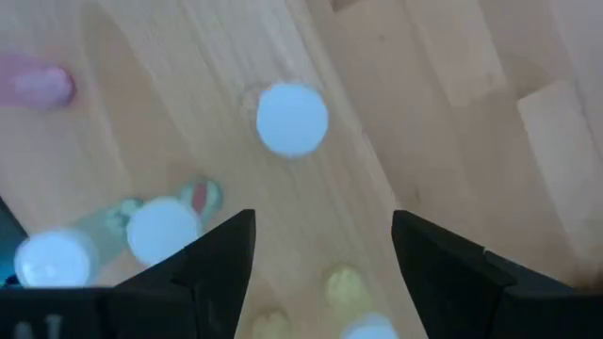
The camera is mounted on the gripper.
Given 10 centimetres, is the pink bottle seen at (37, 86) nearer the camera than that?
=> Nope.
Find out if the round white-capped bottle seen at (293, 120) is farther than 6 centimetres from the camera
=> Yep.
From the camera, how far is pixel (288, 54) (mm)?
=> Around 169 millimetres.
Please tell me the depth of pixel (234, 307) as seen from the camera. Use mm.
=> Around 80 millimetres.
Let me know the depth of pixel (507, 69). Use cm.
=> Around 22.1 centimetres.
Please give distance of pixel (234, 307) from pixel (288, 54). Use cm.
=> Around 13.4 centimetres.
